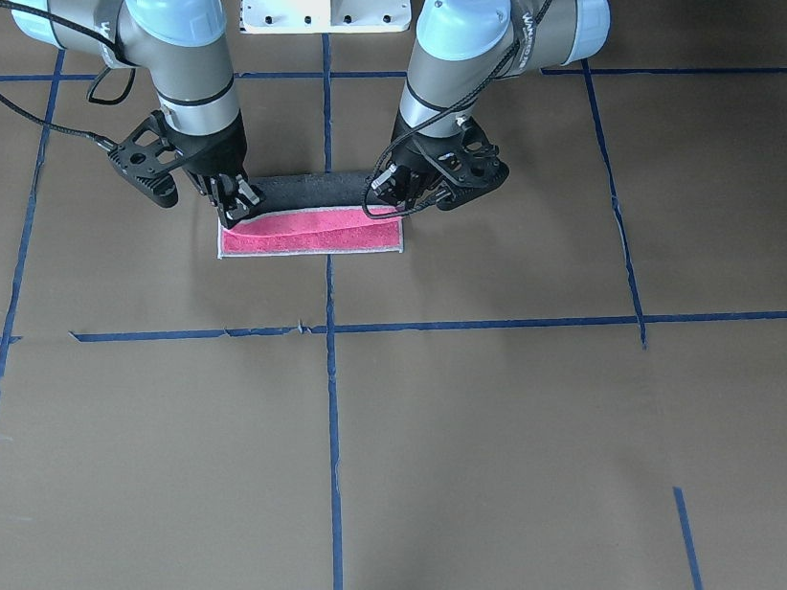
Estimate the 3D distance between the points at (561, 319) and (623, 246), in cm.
14.2
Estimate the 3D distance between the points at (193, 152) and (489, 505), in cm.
50.6
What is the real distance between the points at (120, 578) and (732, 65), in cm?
110.0
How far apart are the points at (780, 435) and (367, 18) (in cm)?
80.3
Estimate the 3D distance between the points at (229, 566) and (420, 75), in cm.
55.9
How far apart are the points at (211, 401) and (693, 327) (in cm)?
61.7
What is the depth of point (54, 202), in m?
0.886
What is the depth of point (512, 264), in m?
0.883
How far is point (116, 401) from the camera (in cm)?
78.6
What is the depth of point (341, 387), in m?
0.802
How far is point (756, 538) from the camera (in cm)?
75.4
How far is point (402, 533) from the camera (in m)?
0.742
